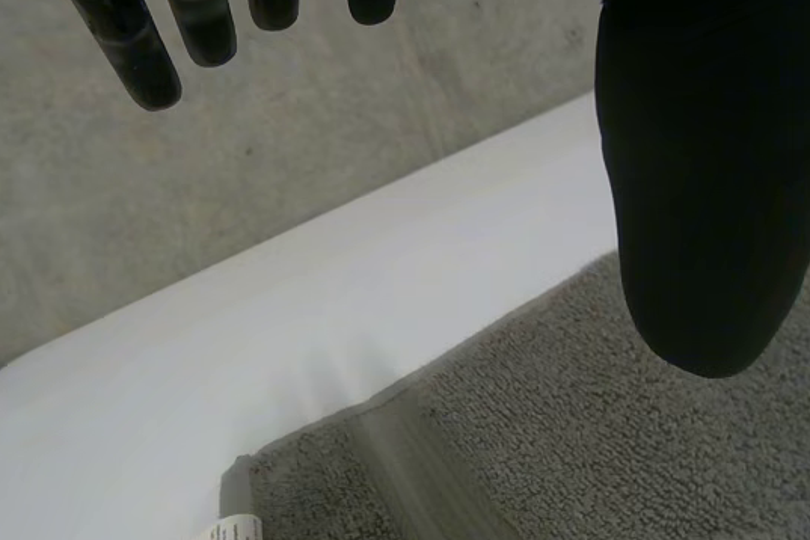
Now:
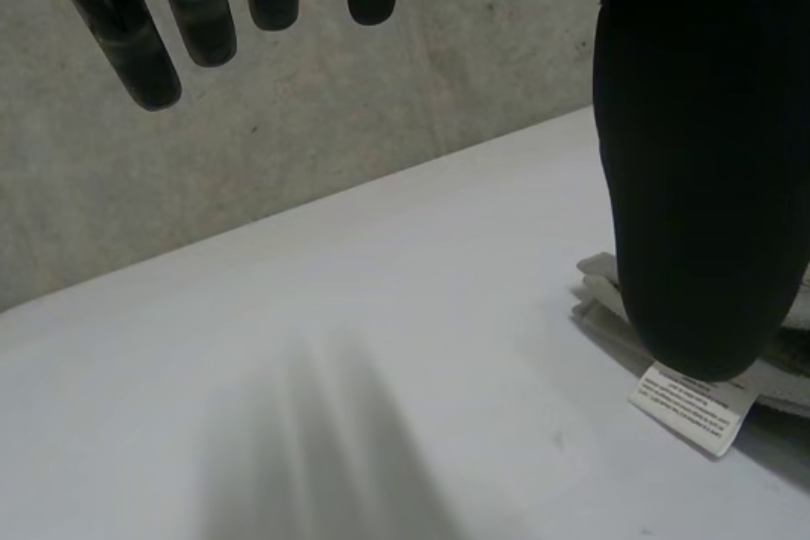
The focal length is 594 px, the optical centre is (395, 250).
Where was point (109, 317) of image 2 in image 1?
[122, 361]
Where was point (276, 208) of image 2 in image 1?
[279, 229]
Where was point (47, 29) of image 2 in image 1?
[29, 71]
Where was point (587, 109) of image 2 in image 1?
[583, 102]
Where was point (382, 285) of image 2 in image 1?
[401, 310]
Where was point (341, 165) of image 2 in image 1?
[340, 178]
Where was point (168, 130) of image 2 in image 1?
[161, 161]
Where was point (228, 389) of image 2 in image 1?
[258, 438]
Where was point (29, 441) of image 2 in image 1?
[58, 507]
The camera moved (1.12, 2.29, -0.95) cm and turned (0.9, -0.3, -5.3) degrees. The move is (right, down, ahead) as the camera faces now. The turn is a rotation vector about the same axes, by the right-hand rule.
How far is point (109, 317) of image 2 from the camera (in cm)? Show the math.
In image 1: (122, 361)
Lens distortion: small
Without the rotation = (122, 361) rotated by (-0.9, 0.3, 5.3) degrees = (116, 345)
Disparity in y = 345 - 317 = 28 px
Pixels from centre = 345 - 250 = 95 px
Depth = (focal length × move down - pixels from centre × move ahead) / disparity = (594 × 2.29 - 95 × (-0.95)) / 28 = (1360.26 - (-90.25)) / 28 = 1450.51 / 28 = 51.8 cm
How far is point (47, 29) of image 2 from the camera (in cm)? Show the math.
In image 1: (29, 71)
Lens distortion: small
Without the rotation = (29, 71) rotated by (-0.9, 0.3, 5.3) degrees = (53, 49)
Disparity in y = 49 - 29 = 20 px
Pixels from centre = 49 - 250 = -201 px
Depth = (focal length × move down - pixels from centre × move ahead) / disparity = (594 × 2.29 - (-201) × (-0.95)) / 20 = (1360.26 - 190.95) / 20 = 1169.31 / 20 = 58.5 cm
